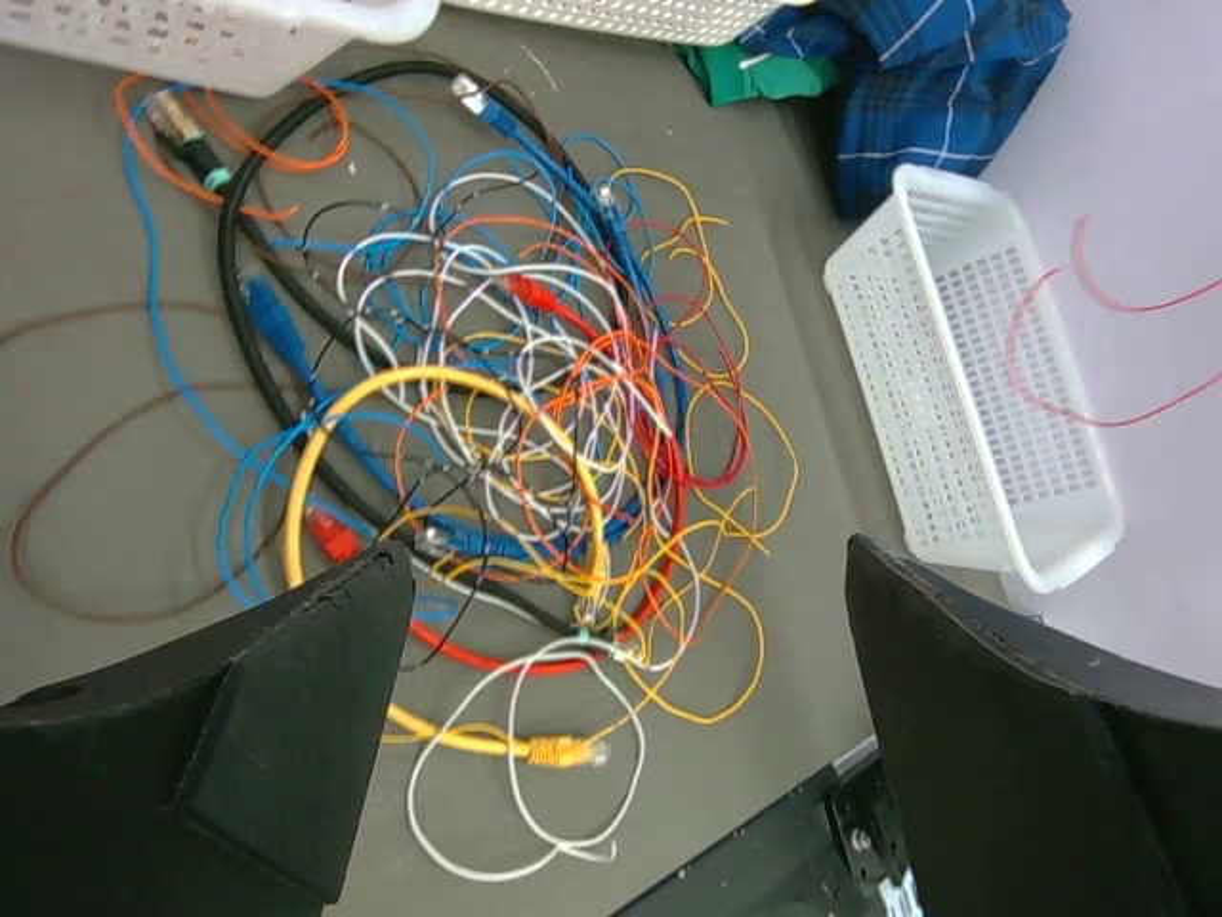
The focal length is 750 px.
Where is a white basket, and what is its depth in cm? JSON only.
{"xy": [957, 419], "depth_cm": 56.0}
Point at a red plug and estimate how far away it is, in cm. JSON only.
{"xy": [337, 539], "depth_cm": 32.3}
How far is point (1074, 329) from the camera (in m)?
0.720
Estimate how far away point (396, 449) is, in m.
0.350
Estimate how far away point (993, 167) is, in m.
0.753
